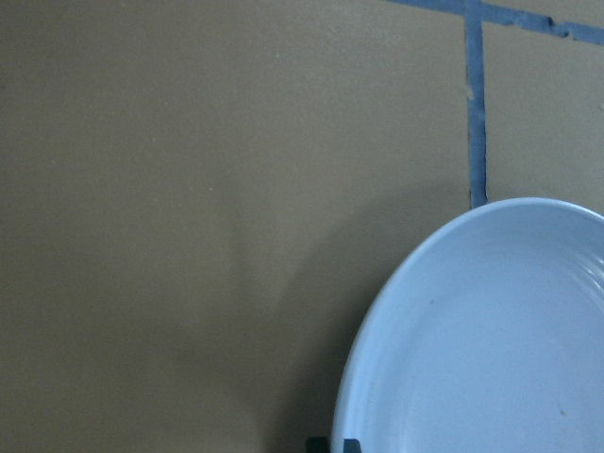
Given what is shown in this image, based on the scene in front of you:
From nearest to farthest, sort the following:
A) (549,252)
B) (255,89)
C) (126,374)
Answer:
(126,374), (255,89), (549,252)

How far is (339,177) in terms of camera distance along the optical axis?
0.620 feet

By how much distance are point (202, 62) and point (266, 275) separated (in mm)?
90

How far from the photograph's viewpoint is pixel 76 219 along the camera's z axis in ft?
0.524

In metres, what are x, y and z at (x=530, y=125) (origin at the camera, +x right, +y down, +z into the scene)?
(0.114, -0.052, 0.219)

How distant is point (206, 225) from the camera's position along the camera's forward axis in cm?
17.2

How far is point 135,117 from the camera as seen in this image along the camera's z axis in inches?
6.64

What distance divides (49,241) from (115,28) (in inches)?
3.35

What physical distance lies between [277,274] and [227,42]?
0.098 metres

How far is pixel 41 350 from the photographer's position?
153 millimetres

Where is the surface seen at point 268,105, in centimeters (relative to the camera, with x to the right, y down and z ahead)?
(-1.4, -5.2, 18.4)

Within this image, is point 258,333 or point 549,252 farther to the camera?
point 549,252

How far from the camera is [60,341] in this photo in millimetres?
155

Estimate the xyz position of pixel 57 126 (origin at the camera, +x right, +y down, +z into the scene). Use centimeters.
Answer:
(-9.0, -3.8, 16.1)

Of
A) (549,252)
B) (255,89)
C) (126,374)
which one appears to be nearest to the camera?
(126,374)

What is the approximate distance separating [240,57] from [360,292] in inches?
4.34

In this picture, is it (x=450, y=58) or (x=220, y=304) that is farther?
(x=450, y=58)

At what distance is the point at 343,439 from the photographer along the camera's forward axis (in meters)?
0.155

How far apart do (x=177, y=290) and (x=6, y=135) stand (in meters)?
0.082

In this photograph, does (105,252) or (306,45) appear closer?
(105,252)

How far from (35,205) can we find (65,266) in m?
0.024

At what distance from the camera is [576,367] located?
0.687ft

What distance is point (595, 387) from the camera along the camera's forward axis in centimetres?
21.0
